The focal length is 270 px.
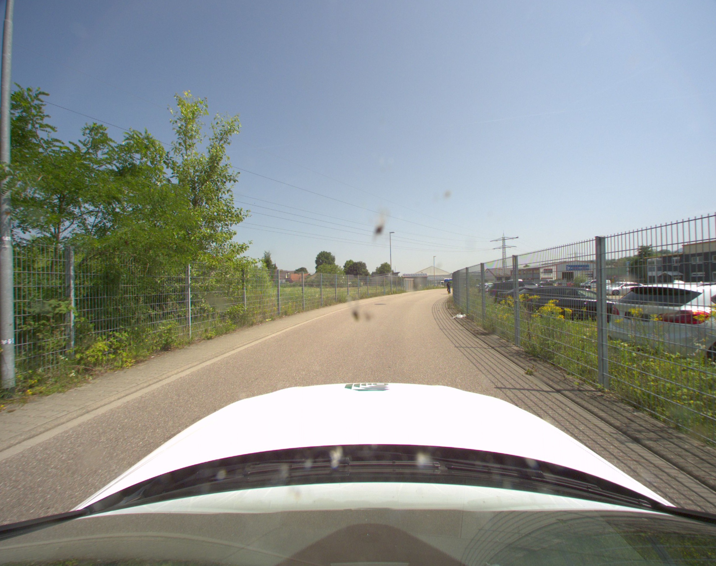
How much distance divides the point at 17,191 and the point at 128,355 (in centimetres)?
298

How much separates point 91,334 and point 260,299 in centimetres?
671

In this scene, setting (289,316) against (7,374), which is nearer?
(7,374)

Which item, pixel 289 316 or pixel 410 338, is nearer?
pixel 410 338

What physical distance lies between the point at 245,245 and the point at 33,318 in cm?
577

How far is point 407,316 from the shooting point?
477 inches

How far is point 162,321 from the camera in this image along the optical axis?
22.6 feet

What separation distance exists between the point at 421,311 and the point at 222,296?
9587mm

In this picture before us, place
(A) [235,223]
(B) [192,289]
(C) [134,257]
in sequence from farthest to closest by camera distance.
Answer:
(A) [235,223] > (B) [192,289] > (C) [134,257]

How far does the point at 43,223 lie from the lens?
4.67 metres

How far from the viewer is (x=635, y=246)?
122 inches

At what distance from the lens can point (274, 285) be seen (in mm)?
11619

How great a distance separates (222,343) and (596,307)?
737cm

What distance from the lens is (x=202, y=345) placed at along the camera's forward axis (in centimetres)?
646

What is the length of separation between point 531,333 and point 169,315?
8721 mm

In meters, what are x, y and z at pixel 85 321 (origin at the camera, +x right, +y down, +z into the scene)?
(-4.67, 0.66, 4.51)

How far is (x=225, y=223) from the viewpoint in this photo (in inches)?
367

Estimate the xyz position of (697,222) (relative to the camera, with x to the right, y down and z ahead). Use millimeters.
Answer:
(3066, -536, 2454)

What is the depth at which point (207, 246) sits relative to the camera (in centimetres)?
897

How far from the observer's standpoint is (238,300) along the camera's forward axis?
9855 millimetres

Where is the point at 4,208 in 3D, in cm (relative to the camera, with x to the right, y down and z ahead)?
(-575, -115, 429)

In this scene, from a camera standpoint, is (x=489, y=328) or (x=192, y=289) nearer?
(x=192, y=289)

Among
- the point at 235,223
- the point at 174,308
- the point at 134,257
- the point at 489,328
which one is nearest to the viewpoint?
the point at 134,257
